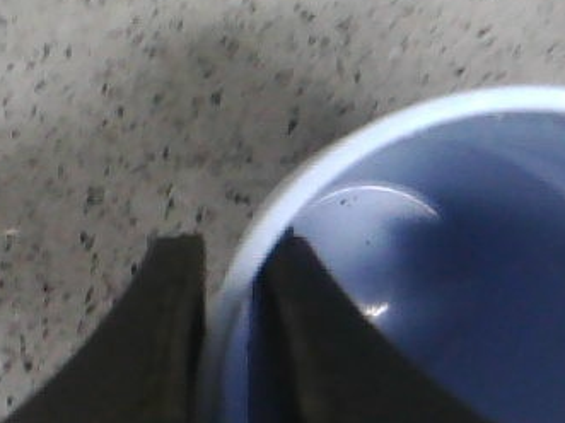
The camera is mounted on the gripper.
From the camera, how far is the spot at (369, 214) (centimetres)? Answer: 20 cm
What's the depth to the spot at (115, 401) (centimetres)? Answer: 8 cm
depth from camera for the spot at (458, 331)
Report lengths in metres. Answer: 0.19 m
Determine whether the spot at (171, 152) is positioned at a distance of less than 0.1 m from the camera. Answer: no
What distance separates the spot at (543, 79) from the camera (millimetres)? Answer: 228 mm
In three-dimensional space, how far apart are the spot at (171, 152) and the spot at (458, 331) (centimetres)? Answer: 8 cm
